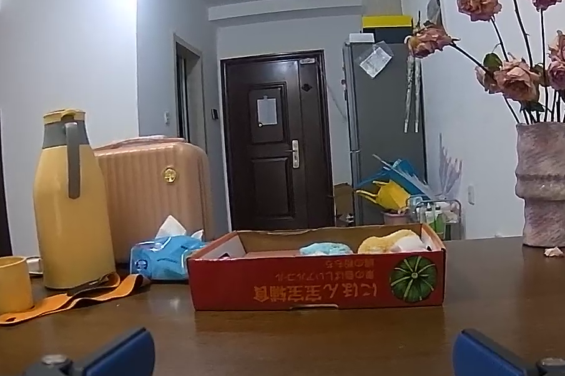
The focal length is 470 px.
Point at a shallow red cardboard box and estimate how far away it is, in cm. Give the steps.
Pixel: (318, 282)
Endpoints: (186, 273), (446, 263)
Apparent size = sqrt((446 - 186)^2 + (273 - 263)^2) = 260 px
True size ≈ 33.2 cm
Depth = focal length * true size / apparent size = 470 * 33.2 / 260 = 60.0 cm
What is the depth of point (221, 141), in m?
5.190
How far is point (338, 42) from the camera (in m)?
4.967
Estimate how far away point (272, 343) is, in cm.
48.4
